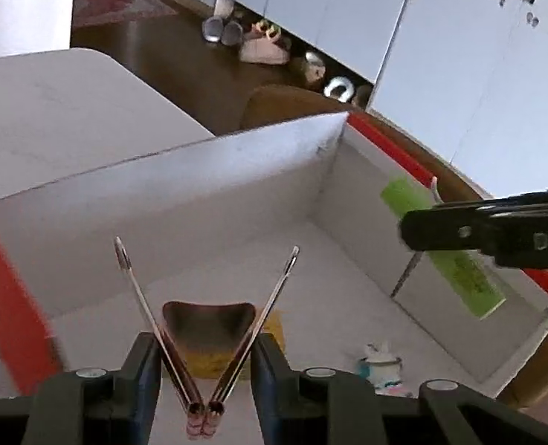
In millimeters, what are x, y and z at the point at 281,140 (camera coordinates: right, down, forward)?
(5, -56, 372)

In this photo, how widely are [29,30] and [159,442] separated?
96.9 cm

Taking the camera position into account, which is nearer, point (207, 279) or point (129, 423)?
point (129, 423)

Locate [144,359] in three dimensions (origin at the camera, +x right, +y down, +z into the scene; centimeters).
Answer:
(-2.8, 3.0, 11.6)

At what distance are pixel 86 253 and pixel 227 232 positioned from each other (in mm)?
115

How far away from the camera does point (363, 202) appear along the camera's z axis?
40.8cm

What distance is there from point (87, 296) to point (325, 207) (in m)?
0.199

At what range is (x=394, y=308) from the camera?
1.321ft

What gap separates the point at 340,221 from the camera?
1.418 ft

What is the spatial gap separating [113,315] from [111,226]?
0.068m

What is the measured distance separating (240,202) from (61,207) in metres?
0.143

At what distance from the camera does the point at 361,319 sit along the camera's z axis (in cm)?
38.8

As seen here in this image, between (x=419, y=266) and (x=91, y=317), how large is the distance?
0.229 m

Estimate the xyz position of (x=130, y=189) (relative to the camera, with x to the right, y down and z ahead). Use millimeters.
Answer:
(-79, -19, 299)

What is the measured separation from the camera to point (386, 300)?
1.337 ft

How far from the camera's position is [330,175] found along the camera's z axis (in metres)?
0.425

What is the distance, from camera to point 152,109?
20.83 inches

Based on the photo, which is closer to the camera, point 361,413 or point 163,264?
point 361,413

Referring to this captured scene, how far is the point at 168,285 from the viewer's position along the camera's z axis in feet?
1.235

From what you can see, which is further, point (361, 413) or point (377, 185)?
point (377, 185)

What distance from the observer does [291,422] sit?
0.097 meters
